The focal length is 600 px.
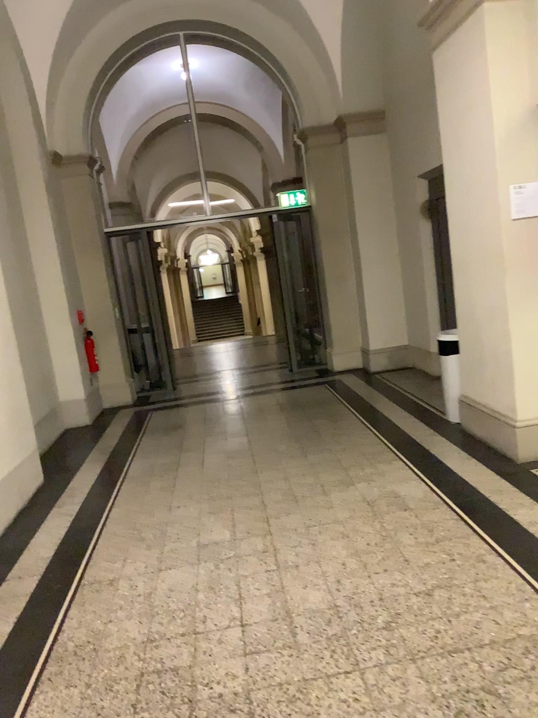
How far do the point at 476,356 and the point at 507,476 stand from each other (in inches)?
38.8

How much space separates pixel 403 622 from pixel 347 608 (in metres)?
0.25

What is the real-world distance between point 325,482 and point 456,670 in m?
1.91

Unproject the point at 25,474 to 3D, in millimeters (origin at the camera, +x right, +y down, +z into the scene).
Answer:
(-1788, 905, 4398)

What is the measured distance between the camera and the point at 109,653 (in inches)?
94.7

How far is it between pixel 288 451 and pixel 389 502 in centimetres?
130

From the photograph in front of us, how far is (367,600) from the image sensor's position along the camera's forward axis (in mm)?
2533

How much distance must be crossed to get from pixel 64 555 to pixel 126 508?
0.62m

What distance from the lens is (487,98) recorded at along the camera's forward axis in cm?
361

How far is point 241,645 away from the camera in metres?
2.35

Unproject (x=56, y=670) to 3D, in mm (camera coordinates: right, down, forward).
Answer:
(-836, 1259, 2354)

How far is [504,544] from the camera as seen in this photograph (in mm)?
2807

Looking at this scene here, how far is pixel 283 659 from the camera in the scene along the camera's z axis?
224 cm

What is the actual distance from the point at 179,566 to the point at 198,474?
4.53ft

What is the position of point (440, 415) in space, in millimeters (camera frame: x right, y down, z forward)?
(1427, 530, 4941)

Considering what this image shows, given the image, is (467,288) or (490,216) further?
(467,288)

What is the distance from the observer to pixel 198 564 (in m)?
3.04

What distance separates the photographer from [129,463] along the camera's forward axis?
4832 millimetres

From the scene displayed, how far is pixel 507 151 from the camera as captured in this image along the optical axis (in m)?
3.59
